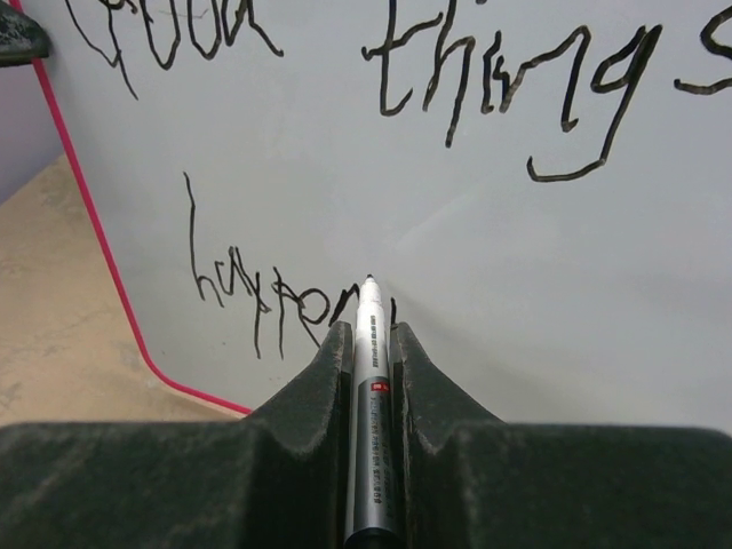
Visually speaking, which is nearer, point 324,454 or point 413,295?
point 324,454

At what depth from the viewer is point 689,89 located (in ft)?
0.438

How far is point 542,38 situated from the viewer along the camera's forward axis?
0.143 meters

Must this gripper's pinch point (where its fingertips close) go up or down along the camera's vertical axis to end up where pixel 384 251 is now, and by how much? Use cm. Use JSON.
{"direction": "up", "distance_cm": 3.8}

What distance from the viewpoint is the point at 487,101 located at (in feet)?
0.520

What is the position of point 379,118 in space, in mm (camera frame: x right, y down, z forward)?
(5, -56, 178)

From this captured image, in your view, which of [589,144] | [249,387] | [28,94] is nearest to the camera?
[589,144]

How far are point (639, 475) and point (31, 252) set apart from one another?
56.4 cm

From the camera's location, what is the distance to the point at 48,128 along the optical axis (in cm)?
58.7

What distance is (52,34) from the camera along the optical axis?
8.91 inches

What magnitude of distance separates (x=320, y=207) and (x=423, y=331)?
2.73 inches

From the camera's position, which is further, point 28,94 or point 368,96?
point 28,94

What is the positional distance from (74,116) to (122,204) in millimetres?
47

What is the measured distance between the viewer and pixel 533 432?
0.111 feet

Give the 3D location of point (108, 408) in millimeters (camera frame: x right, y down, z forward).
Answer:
(-183, 95, 353)

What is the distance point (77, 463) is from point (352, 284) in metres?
0.190

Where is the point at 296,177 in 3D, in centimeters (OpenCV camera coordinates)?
(-2.8, -4.0, 20.7)

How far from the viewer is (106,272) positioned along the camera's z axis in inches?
17.49

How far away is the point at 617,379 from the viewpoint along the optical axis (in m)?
0.188

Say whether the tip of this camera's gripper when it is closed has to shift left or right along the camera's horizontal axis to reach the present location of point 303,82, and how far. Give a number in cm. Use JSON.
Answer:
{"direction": "left", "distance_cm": 2.5}

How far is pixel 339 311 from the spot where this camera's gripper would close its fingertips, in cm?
8.9

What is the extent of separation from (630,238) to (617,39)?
61 millimetres

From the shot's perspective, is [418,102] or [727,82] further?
[418,102]

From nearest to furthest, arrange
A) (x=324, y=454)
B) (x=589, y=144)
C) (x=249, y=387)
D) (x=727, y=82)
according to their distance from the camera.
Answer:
(x=324, y=454), (x=727, y=82), (x=589, y=144), (x=249, y=387)

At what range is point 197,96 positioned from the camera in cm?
20.8

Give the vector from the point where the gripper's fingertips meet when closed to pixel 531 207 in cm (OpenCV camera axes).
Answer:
(5.5, -5.1, 2.2)

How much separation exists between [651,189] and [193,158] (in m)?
0.183
